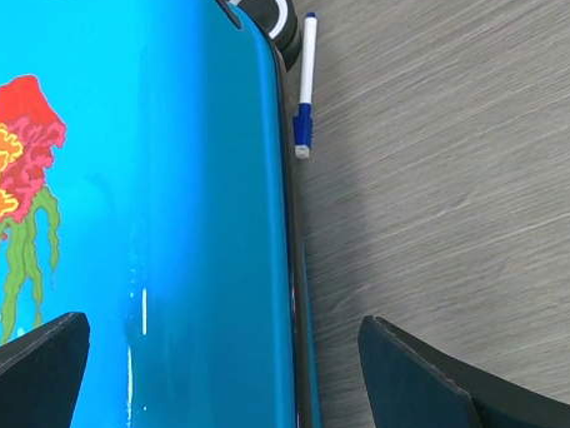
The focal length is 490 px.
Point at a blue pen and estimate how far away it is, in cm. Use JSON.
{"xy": [304, 124], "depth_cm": 36.5}
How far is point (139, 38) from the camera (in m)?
0.19
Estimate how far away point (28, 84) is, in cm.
20.6
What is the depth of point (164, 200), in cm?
17.9
